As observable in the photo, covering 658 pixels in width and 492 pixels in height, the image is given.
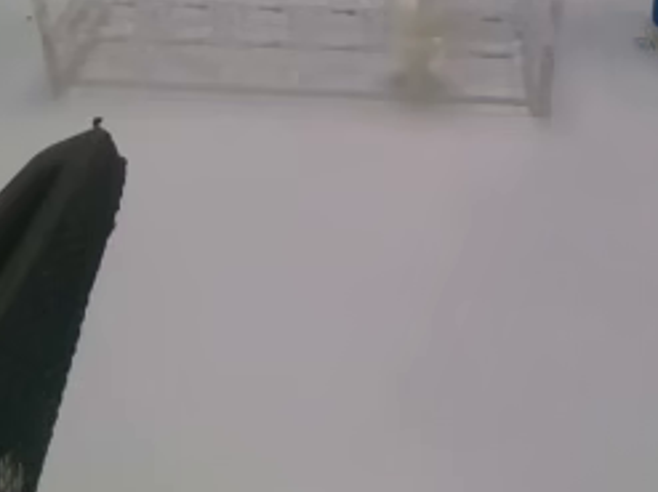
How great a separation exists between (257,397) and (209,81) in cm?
18.9

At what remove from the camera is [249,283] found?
1.072 feet

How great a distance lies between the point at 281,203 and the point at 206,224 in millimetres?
32

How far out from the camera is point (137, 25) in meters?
0.41

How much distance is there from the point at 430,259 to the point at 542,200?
61 mm

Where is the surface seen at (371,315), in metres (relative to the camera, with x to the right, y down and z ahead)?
(0.016, 0.025, 0.314)

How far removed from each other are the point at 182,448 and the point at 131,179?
138 mm

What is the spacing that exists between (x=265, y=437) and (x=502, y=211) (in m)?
0.14

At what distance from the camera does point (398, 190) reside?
36.6 centimetres

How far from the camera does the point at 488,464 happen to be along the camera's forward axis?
26.8 cm

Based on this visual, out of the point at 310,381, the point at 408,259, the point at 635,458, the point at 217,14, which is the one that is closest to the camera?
the point at 635,458

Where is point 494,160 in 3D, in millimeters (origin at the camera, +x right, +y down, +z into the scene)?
(74, -38, 380)

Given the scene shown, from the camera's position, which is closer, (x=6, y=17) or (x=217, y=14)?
(x=217, y=14)

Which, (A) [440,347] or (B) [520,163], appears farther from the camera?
(B) [520,163]

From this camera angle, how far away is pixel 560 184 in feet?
1.21

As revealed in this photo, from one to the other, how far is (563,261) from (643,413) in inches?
2.87

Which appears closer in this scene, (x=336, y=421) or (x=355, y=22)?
(x=336, y=421)

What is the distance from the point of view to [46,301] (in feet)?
0.32

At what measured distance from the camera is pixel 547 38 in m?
0.39

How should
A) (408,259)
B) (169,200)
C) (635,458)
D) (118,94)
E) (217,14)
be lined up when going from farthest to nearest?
(118,94) → (217,14) → (169,200) → (408,259) → (635,458)

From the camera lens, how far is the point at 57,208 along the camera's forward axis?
0.329 feet

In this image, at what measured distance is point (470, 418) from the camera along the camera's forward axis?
0.28 m

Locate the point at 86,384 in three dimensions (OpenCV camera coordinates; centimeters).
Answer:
(-8.0, 4.6, 29.4)
